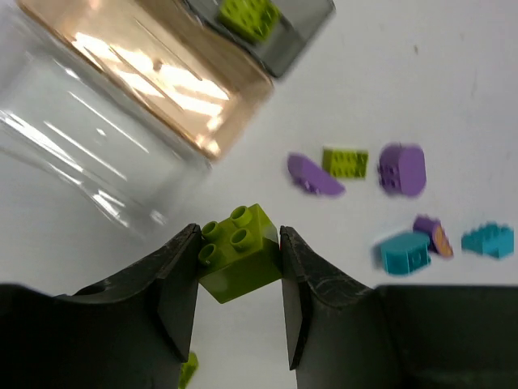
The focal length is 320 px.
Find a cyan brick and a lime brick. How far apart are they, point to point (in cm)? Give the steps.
Cyan brick: pixel (405, 252), depth ~ 37.5 cm
Lime brick: pixel (242, 257), depth ~ 12.9 cm
Gap in the image plane ~ 18.9 cm
Depth gap = 37.5 - 12.9 = 24.6 cm
Distance = sqrt(gap in the image plane**2 + depth gap**2) = sqrt(18.9**2 + 24.6**2) = 31.0 cm
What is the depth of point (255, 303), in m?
0.366
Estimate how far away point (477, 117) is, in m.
0.425
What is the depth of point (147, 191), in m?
0.301
